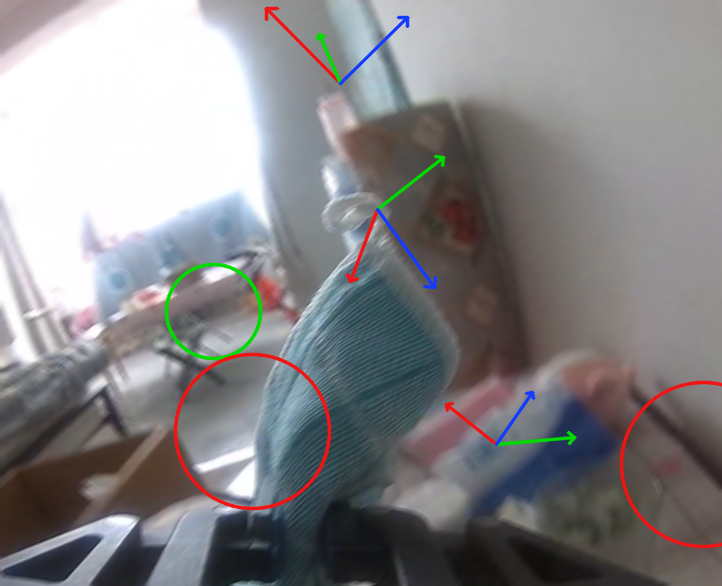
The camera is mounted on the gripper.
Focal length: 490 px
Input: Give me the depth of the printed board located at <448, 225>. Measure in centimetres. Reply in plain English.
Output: Depth: 76.2 cm.
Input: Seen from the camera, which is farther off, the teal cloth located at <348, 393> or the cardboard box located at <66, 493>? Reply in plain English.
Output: The cardboard box sits farther back.
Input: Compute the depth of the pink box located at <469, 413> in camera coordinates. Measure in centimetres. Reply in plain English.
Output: Around 40.6 cm.
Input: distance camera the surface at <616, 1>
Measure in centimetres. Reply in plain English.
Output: About 28.6 cm.
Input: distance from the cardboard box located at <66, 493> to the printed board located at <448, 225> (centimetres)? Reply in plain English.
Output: About 65.2 cm.
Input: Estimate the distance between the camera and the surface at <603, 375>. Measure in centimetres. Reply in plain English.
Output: Depth: 37.3 cm.
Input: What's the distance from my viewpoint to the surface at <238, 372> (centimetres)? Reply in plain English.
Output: The depth is 236.7 cm.
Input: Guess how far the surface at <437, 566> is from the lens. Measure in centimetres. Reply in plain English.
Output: It's roughly 7.0 cm from the lens.
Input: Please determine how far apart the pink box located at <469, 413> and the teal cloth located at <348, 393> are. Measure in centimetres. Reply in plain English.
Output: Around 33.3 cm, point to point.
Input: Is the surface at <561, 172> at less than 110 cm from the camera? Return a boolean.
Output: true
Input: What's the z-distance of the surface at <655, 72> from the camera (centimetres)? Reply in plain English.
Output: The depth is 28.4 cm.
